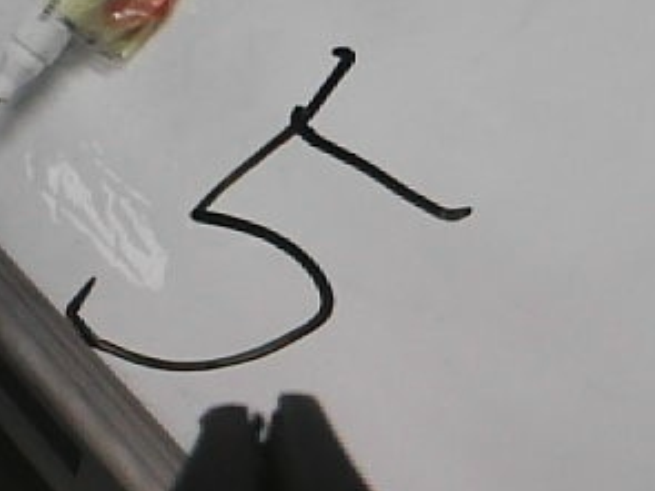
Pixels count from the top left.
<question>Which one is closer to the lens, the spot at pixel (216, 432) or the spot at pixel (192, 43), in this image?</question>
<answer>the spot at pixel (216, 432)</answer>
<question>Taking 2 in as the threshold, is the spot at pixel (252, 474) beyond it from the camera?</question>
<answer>yep</answer>
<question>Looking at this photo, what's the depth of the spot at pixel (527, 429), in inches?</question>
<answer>approx. 11.0 in</answer>
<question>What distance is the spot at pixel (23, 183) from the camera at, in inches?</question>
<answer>approx. 13.7 in</answer>
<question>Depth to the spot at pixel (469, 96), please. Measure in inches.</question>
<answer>approx. 12.1 in</answer>
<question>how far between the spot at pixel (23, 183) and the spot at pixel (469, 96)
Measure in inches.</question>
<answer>approx. 5.7 in</answer>
